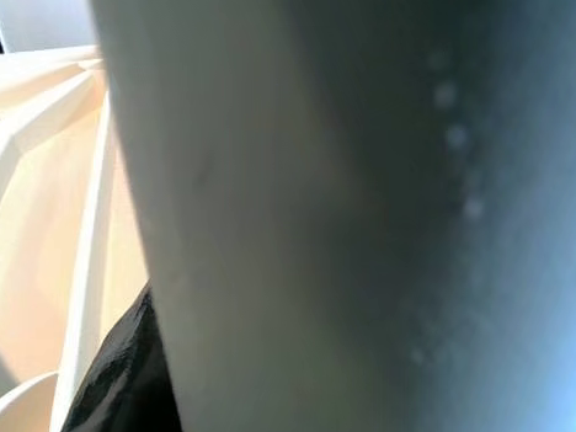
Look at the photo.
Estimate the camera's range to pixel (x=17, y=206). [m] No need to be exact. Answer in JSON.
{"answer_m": 0.29}

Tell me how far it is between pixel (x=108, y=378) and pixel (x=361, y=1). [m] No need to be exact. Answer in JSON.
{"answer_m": 0.05}

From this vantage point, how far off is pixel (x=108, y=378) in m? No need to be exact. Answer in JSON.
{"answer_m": 0.06}

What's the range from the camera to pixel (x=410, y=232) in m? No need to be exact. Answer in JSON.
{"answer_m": 0.05}

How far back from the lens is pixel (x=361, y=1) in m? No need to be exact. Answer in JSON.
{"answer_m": 0.04}

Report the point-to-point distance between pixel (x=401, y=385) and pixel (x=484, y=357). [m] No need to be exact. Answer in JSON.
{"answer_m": 0.01}

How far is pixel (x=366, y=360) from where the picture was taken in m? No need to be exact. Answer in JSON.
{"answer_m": 0.06}

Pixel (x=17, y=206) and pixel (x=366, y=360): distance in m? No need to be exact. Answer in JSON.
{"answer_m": 0.29}

